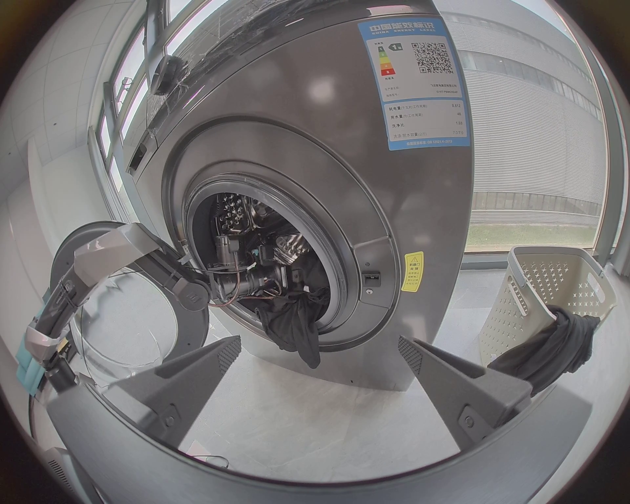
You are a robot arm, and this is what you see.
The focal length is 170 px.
(1) Give me the depth of the surface at (420, 228). Roughly is fine.
Solution: 14 cm
(2) From the camera, how far is the surface at (269, 180)? Roughly is fine.
Solution: 17 cm
(3) What's the camera depth reading for the surface at (182, 325)? Roughly is fine.
Solution: 34 cm
(4) Find the depth of the surface at (269, 162). Roughly is fine.
Solution: 16 cm
(5) is the surface at (299, 392) more distant from the lens than the surface at (185, 173)
Return a boolean.
Solution: true
(6) Estimate the real-world distance between the surface at (182, 325) and the surface at (420, 228). Roughly is fine.
Solution: 51 cm
(7) Taking depth into account, what's the distance between the surface at (269, 162) and the surface at (269, 180)? Roughly is fine.
Solution: 2 cm
(8) What's the 3D distance the surface at (463, 337) to the surface at (299, 392)? Roughly is fine.
Solution: 61 cm
